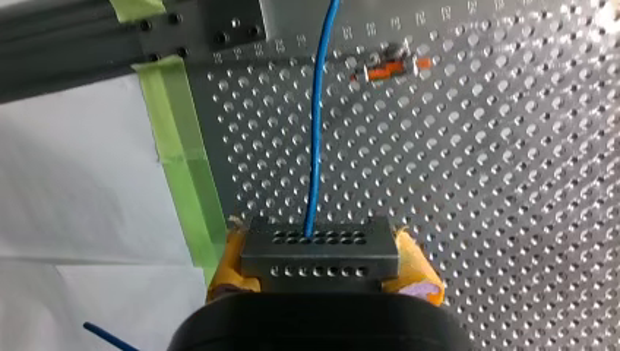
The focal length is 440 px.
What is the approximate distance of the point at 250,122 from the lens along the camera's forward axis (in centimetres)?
41.5

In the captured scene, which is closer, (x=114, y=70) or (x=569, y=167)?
(x=569, y=167)

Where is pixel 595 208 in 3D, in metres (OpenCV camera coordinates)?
(0.242, 0.017, 0.376)

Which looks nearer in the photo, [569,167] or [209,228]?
[569,167]

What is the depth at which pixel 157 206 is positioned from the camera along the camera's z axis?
1.537 feet

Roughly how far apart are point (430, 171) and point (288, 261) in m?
0.305

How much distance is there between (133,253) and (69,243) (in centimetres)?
8.7

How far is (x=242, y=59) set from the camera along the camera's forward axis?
397mm

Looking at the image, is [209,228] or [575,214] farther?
[209,228]

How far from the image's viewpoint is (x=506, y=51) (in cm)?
35.2

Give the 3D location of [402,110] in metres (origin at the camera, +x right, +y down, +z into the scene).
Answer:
(0.079, -0.067, 0.383)

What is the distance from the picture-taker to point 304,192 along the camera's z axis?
1.400 feet

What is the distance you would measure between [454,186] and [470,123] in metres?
0.057

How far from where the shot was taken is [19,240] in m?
0.539

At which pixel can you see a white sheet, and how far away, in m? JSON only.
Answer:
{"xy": [79, 220], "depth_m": 0.502}

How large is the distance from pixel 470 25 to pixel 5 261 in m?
0.595

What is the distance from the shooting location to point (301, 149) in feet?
1.358

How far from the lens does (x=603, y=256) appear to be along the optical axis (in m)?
0.388
